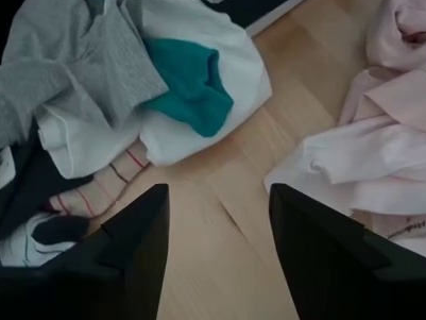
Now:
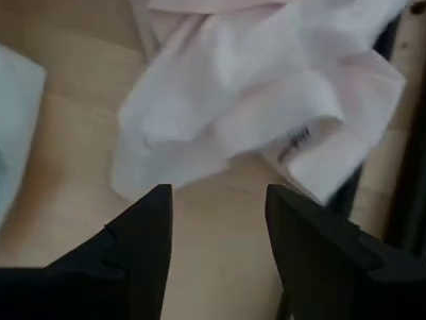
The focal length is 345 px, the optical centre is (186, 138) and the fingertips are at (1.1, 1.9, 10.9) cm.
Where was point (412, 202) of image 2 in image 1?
out of view
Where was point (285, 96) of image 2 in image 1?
[421, 193]
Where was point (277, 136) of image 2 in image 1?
[398, 214]
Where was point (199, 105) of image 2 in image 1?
[357, 166]
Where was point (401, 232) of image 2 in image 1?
out of view
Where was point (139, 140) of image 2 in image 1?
[308, 161]
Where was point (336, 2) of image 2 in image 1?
out of view
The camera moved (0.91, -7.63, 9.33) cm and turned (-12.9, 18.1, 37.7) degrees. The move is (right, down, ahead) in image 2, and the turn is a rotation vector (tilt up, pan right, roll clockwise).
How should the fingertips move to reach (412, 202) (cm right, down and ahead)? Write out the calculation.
In image 1: out of view, so can't triangulate
Estimated depth ≈ 21.5 cm
Right of the camera = (x - centre x) · depth / focal length = (412 - 186) · 21.5 / 345 = 14.1 cm
Down from the camera = (y - centre y) · depth / focal length = (202 - 138) · 21.5 / 345 = 4.0 cm
From the fingertips = (right, down, depth) - fingertips = (14.1, 4.0, 21.5) - (1.1, 1.9, 10.9) = (13.0, 2.1, 10.6) cm
Is that point where the fingertips would close? no
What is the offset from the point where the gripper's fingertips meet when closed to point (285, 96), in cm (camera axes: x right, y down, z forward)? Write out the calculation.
In image 1: (421, 193)
Lens distortion: small
Corrected for the turn = (421, 193) rotated by (12.9, -18.1, -37.7) degrees = (260, 12)
Disparity in y = 12 - 96 = -84 px
Pixels from centre = 12 - 138 = -126 px
Depth = (focal length · move down - pixels from centre · move ahead) / disparity = (345 · (-7.63) - (-126) · 9.33) / (-84) = (-2632.35 - (-1175.58)) / (-84) = -1456.77 / (-84) = 17.3 cm
Right of the camera = (x - centre x) · depth / focal length = (285 - 186) · 17.3 / 345 = 5.0 cm
Down from the camera = (y - centre y) · depth / focal length = (96 - 138) · 17.3 / 345 = -2.1 cm
From the fingertips = (right, down, depth) - fingertips = (5.0, -2.1, 17.3) - (1.1, 1.9, 10.9) = (3.9, -4.0, 6.4) cm
Is that point where the fingertips would close? no
